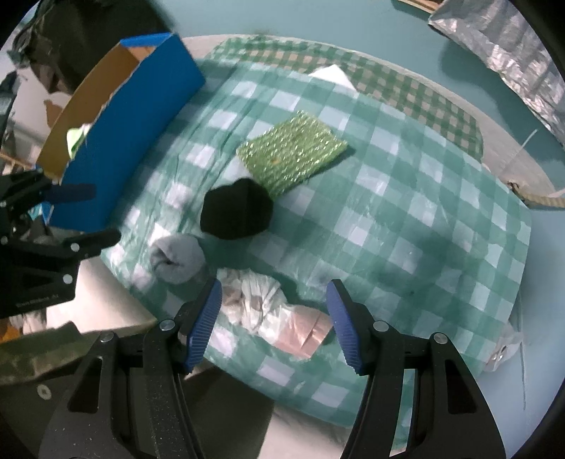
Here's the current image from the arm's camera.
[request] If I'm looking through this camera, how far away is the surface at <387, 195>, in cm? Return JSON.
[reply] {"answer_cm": 21.5}
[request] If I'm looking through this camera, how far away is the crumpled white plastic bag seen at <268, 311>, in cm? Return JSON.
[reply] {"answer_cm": 17.9}
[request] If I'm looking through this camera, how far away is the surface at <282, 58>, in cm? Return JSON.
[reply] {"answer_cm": 66.8}
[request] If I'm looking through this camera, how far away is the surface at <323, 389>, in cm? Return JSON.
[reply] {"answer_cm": 19.0}
